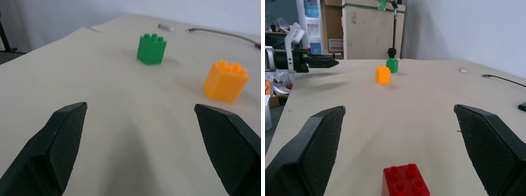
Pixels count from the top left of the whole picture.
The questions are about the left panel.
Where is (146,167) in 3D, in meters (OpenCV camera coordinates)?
(0.013, 0.055, 0.127)

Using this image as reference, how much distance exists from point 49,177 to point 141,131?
4.11 inches

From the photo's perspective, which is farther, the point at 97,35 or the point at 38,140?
the point at 97,35

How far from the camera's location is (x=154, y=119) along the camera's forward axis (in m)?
0.170

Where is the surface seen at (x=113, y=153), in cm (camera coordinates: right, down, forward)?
(-1.4, 4.6, 13.2)

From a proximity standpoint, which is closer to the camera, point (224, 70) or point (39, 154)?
point (39, 154)

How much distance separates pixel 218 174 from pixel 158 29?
0.516 meters

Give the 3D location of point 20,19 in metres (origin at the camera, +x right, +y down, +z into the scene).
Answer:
(-0.573, -0.412, 0.828)

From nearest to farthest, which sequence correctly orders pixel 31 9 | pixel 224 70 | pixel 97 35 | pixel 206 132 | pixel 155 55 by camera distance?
1. pixel 206 132
2. pixel 224 70
3. pixel 155 55
4. pixel 97 35
5. pixel 31 9

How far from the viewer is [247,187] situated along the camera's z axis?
0.200 ft

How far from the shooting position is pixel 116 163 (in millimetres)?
125

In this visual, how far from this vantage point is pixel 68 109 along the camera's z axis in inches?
3.15

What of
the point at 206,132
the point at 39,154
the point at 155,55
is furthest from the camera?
the point at 155,55

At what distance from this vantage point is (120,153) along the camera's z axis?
0.440 ft

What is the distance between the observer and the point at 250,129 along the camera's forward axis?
0.067m

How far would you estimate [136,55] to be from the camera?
0.310 metres

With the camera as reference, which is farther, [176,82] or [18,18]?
[18,18]

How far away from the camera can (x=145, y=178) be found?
0.393 ft

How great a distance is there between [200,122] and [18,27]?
1.056 meters

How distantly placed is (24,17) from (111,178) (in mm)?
1009

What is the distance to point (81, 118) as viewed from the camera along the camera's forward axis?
0.305 ft

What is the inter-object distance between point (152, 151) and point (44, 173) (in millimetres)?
97

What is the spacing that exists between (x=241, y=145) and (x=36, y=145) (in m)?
0.079
